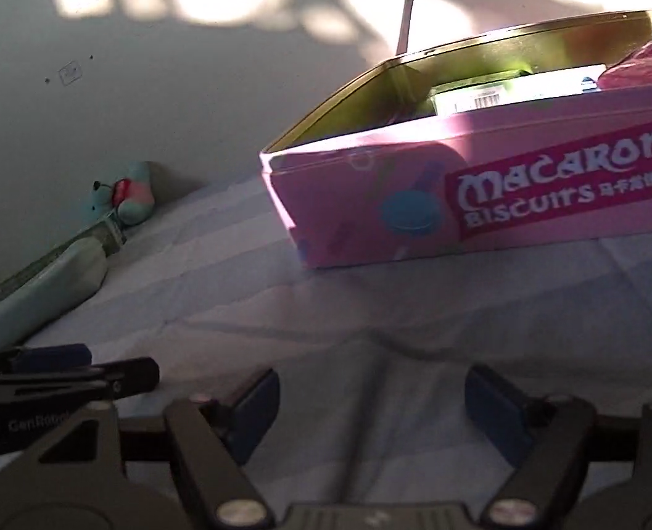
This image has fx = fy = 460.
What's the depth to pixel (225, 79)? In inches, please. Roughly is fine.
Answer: Approximately 19 in.
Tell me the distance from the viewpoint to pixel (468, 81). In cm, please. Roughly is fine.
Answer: Approximately 41 cm.
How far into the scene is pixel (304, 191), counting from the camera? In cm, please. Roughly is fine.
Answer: Approximately 23 cm.
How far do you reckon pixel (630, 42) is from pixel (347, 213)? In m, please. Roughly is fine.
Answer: Approximately 0.37 m.
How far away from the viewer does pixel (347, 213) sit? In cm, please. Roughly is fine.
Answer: Approximately 23 cm.
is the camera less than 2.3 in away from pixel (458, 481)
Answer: No.
